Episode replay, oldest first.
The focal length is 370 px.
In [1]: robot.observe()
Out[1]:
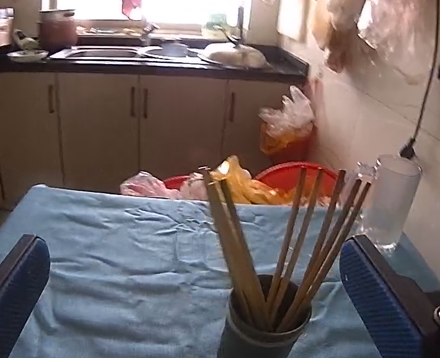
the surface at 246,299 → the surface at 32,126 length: 1.51 m
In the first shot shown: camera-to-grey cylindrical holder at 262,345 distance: 0.31 m
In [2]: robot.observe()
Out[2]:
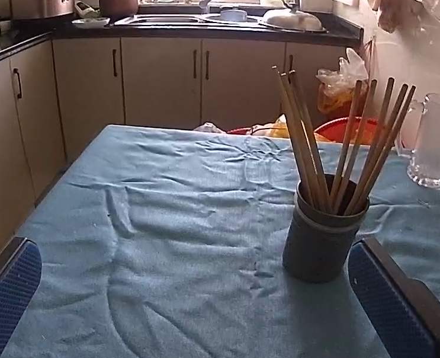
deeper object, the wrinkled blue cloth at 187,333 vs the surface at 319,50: the surface at 319,50
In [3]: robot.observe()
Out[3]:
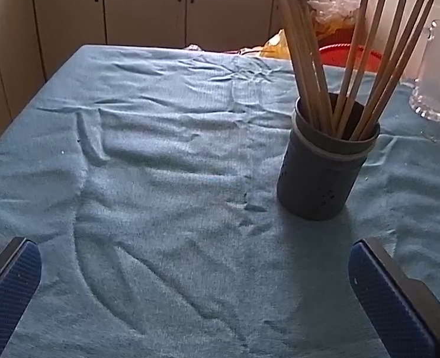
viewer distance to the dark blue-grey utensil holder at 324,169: 0.31 m
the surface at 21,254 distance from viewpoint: 0.10 m
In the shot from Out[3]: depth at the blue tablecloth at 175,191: 0.37 m
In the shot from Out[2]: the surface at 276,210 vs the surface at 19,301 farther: the surface at 276,210
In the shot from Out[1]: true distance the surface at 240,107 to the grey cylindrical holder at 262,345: 1.33 m
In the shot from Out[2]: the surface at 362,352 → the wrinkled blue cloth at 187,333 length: 0.18 m
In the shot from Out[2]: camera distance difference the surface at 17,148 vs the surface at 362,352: 1.05 m
